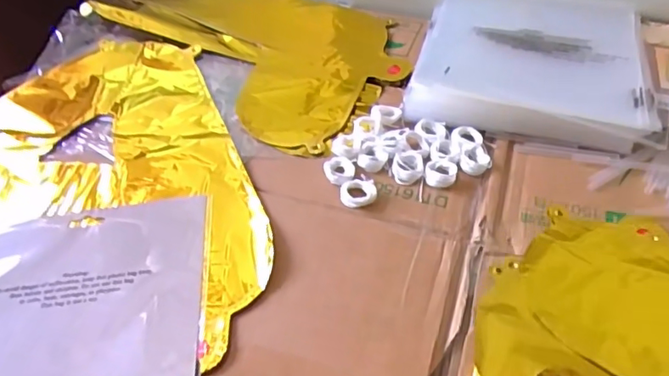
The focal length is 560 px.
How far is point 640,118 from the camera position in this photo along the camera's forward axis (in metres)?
0.47

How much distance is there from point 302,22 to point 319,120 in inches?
7.77

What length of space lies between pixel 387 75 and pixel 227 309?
1.013ft

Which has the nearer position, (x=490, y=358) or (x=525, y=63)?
(x=490, y=358)

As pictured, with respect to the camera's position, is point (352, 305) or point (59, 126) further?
point (59, 126)

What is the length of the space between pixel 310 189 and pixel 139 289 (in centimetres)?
15.7

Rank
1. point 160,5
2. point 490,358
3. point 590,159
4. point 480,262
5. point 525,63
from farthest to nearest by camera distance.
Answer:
point 160,5, point 525,63, point 590,159, point 480,262, point 490,358

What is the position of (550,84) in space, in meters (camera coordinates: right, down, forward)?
(0.204, -0.098, 0.520)

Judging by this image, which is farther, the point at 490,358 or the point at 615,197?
the point at 615,197

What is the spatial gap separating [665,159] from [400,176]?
0.754ft

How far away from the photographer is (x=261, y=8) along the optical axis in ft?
2.38

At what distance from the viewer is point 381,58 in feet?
2.02

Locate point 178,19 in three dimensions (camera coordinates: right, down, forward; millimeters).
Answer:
(-193, -209, 698)

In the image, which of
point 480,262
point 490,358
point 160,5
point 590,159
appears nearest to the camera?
point 490,358

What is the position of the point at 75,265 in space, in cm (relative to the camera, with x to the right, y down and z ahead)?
(-20.4, 6.1, 44.4)

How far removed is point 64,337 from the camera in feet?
1.32

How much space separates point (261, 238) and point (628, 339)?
0.27 meters

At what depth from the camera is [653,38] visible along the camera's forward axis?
1.910 feet

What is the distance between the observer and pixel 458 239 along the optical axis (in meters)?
0.43

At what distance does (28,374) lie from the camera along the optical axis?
0.38 m

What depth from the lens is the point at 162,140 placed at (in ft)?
1.78

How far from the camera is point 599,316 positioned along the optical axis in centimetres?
37.8

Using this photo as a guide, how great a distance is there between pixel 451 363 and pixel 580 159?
0.754ft
